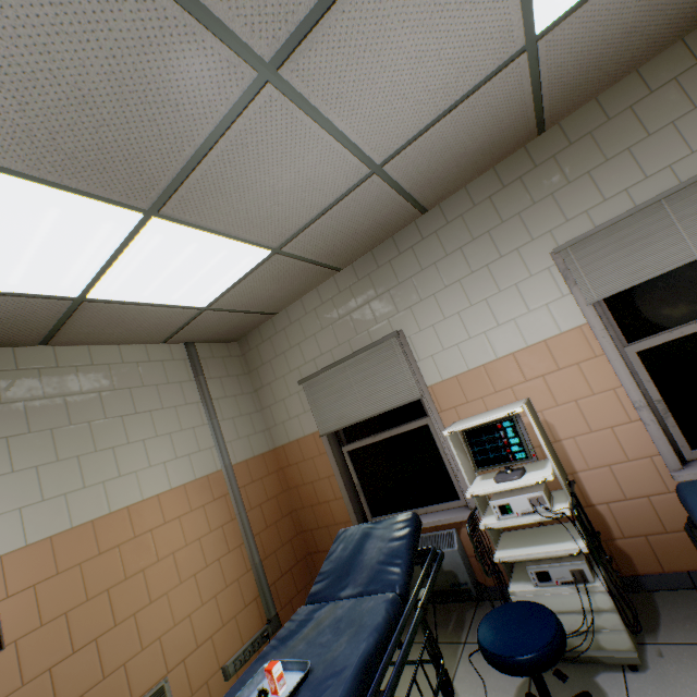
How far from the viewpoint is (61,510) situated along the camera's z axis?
2520 millimetres

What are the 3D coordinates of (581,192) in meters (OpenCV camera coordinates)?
(1.71, -1.15, 2.56)

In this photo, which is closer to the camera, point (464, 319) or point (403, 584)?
point (403, 584)

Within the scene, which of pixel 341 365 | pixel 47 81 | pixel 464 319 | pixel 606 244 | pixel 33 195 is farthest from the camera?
pixel 341 365

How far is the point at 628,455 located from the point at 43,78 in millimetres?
3695

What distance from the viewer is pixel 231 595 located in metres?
3.19

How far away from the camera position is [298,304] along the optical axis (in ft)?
13.1

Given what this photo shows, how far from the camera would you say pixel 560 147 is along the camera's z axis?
2.62m

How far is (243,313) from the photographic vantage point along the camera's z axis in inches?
147

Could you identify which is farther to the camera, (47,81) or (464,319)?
(464,319)

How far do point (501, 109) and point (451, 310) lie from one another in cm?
147

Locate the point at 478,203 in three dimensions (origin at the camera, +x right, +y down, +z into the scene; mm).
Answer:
(1096, -1224, 2934)

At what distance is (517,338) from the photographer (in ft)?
9.22

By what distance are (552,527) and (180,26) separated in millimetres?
3268

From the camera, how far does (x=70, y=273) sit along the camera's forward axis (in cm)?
216

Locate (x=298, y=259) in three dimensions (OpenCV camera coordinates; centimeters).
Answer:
(-44, -79, 310)

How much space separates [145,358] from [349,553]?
263 centimetres

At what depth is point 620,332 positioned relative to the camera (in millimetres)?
2594

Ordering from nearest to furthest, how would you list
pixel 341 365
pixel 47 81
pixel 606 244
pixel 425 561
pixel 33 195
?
1. pixel 47 81
2. pixel 33 195
3. pixel 606 244
4. pixel 425 561
5. pixel 341 365

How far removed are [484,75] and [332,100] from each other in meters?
0.89

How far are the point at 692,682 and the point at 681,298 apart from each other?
221cm

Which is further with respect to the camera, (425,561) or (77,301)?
(425,561)

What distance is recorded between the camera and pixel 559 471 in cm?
225
